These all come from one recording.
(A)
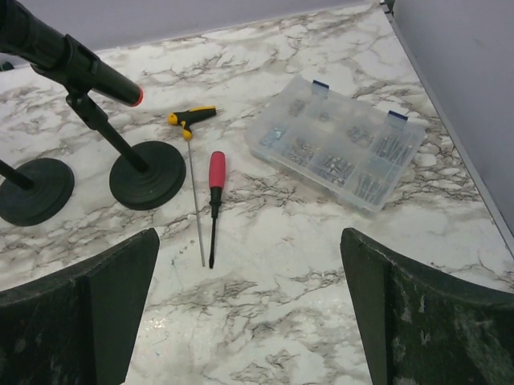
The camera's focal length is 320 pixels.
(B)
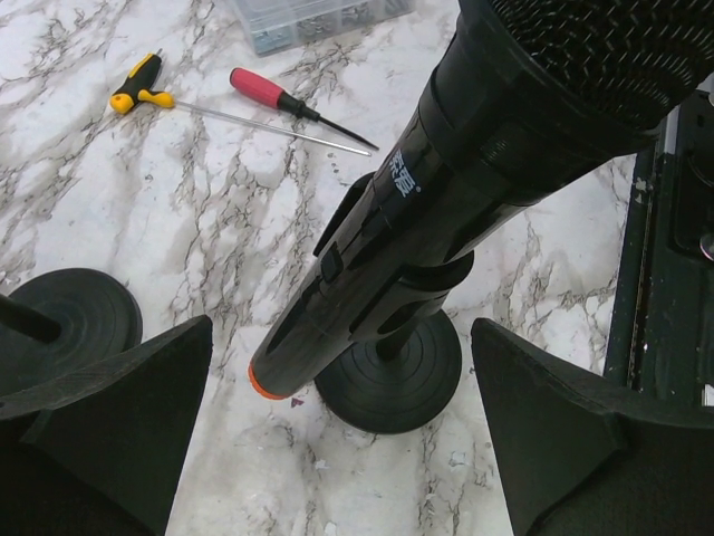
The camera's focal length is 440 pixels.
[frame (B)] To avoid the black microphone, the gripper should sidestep left.
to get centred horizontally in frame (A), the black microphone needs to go right.
